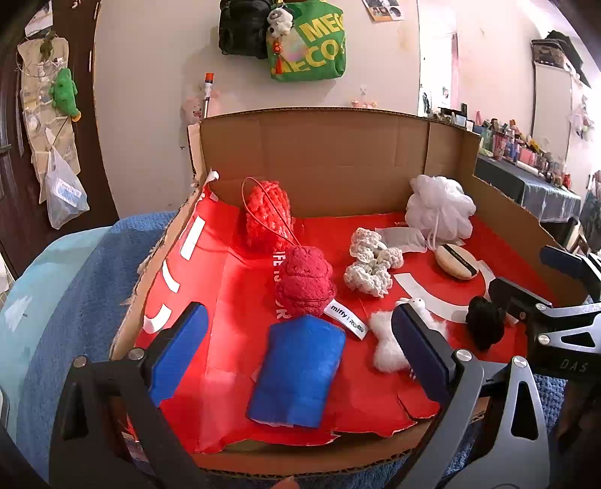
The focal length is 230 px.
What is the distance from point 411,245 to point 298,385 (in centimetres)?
18.0

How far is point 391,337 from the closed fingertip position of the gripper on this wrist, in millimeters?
66

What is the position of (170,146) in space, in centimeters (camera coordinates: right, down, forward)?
(-62.1, -45.3, 93.6)

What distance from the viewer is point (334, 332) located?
0.466 ft

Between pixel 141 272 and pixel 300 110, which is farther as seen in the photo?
pixel 300 110

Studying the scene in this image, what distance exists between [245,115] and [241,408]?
25.5 cm

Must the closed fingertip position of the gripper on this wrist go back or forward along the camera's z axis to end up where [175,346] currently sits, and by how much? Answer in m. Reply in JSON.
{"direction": "back", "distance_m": 0.057}

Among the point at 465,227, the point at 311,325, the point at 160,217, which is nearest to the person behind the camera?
the point at 311,325

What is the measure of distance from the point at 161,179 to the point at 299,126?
1076 millimetres

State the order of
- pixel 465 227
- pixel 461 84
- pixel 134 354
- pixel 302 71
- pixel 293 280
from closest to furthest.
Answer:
1. pixel 134 354
2. pixel 293 280
3. pixel 465 227
4. pixel 302 71
5. pixel 461 84

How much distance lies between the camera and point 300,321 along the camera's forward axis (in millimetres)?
147

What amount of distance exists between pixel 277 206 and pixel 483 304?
20.4cm

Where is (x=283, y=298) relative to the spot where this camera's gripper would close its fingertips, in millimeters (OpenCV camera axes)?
(-10, 6, 30)

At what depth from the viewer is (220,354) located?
0.422ft

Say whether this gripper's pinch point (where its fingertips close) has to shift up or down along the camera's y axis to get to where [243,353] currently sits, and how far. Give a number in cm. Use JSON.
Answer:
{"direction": "down", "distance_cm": 4.0}

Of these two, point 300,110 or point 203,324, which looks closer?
point 203,324

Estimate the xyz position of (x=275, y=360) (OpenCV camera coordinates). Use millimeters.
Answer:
(-13, 71, 124)

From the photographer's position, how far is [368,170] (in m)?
0.265

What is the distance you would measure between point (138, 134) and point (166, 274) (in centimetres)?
114.9

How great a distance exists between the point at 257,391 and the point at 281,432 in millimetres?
29

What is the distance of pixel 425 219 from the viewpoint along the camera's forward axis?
9.40 inches

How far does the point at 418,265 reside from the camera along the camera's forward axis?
212mm

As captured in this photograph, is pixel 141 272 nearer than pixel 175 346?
No

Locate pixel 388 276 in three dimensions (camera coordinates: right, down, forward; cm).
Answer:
(7.2, 2.9, 17.5)

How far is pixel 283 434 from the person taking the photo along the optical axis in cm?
9.0

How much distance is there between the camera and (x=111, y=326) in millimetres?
145

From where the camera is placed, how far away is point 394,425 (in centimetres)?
9.1
